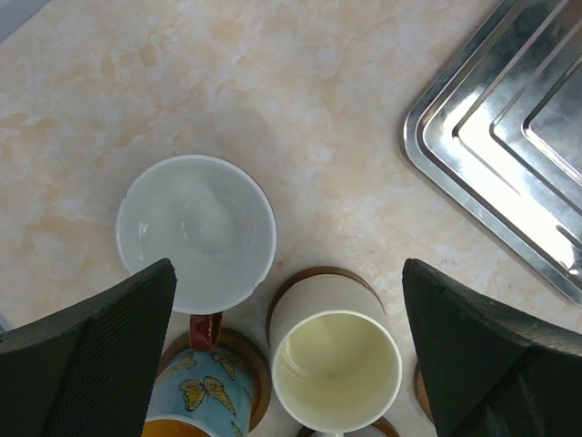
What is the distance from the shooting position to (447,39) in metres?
0.344

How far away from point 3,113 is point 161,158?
5.91 inches

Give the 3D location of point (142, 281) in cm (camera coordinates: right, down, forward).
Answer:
(-4.5, 1.9, 11.7)

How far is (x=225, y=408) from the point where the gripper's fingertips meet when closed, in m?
0.175

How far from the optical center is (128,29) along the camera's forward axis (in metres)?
0.345

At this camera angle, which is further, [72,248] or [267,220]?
[72,248]

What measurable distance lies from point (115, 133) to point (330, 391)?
292 millimetres

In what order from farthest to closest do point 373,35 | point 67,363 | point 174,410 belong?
point 373,35, point 174,410, point 67,363

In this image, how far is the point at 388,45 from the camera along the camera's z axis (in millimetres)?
345

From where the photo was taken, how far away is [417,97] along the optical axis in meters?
0.349

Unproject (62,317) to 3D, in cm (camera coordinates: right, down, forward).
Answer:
(-5.3, 2.3, 9.0)

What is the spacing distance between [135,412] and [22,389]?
0.182 ft

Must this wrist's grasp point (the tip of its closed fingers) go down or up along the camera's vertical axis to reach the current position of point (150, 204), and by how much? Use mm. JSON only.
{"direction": "up", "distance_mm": 30}

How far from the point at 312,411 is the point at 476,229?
214 millimetres

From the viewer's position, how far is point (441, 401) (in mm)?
112

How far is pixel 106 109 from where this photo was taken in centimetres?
35.0

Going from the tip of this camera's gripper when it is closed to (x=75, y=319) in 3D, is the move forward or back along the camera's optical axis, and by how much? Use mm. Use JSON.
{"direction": "back", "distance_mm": 61}

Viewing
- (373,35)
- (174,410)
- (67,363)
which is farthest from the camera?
(373,35)

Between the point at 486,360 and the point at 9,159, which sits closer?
the point at 486,360

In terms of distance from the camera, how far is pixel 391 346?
0.271 meters

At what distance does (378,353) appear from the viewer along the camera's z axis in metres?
0.315

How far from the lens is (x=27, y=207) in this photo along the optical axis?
1.174 ft

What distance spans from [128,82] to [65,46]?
2.56 inches

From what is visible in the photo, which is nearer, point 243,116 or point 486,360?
point 486,360

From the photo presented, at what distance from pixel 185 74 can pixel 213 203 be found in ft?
0.385

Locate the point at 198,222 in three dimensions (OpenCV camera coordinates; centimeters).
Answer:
(-8.3, 0.4, 35.3)

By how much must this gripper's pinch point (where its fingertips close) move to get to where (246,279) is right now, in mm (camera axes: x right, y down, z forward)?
(-31, 25, 136)
